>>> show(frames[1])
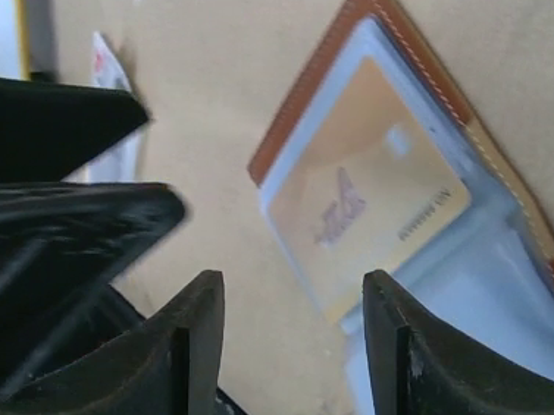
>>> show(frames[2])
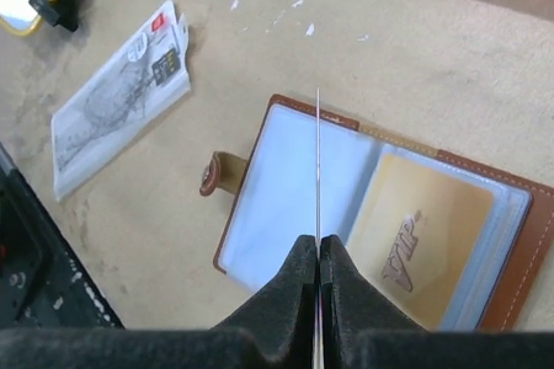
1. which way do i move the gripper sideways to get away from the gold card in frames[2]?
Left.
